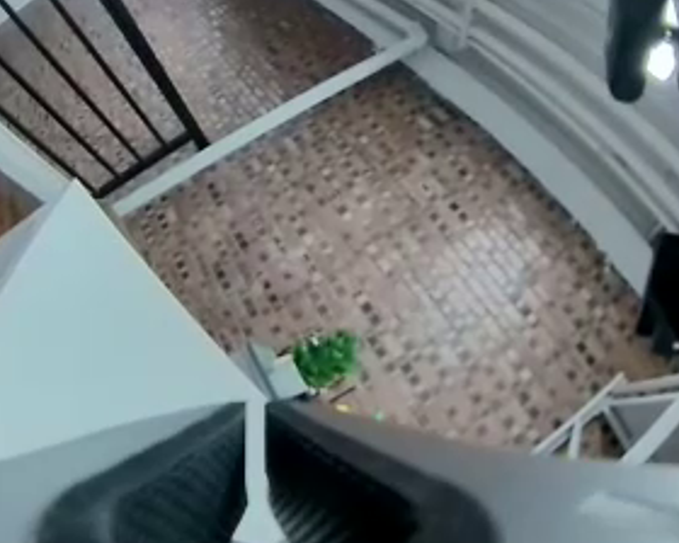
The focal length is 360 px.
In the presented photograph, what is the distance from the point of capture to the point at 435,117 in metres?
2.033

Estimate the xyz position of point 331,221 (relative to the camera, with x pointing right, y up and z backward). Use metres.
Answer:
(-0.038, 0.252, -1.868)

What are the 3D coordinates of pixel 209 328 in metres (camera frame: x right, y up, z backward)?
(-0.623, -0.294, -1.720)

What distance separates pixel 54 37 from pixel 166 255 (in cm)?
353.6

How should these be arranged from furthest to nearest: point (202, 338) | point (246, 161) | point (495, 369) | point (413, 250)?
point (246, 161), point (413, 250), point (495, 369), point (202, 338)

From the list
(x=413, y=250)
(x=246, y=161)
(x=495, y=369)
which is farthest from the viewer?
(x=246, y=161)

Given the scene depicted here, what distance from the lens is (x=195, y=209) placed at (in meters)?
1.931

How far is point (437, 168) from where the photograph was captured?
6.323ft

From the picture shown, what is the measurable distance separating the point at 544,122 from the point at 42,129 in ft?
12.458

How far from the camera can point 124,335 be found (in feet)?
1.331

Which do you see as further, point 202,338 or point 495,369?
point 495,369

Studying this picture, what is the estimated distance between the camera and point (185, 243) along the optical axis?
186.9 centimetres

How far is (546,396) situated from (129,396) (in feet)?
5.613

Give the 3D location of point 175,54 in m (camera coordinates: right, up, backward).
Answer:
(-1.259, 1.763, -2.415)

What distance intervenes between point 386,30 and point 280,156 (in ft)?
4.095

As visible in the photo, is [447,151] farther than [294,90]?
No

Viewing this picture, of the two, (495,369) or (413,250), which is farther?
(413,250)

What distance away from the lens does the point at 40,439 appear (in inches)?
7.90

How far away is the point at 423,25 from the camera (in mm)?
2201

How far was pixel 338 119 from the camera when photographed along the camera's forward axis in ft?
6.780

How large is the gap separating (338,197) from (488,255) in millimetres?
793

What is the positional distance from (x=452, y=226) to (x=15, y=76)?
2191mm

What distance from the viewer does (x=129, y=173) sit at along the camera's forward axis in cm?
181.5
